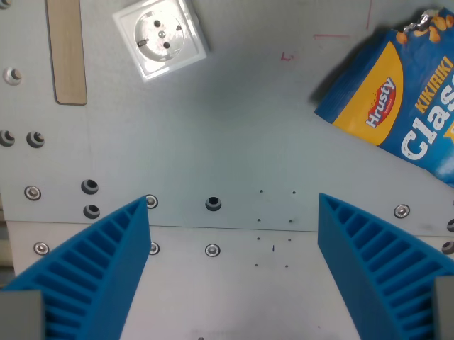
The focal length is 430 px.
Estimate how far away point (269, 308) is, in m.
0.702
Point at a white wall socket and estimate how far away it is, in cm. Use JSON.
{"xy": [161, 34], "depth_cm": 47.1}
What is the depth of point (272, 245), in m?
0.648
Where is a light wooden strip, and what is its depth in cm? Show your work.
Location: (69, 49)
Edges: (51, 53), (83, 51)
Size in the image = √((83 − 51)² + (53 − 51)²) = 32 px
Real size ≈ 3.8 cm
Distance = focal length × real size / size in the image = 430 × 3.8 / 32 = 51.1 cm
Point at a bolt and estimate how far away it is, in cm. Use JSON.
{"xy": [213, 204], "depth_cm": 61.5}
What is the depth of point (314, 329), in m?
0.725
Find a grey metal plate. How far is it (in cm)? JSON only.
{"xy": [234, 134], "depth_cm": 56.6}
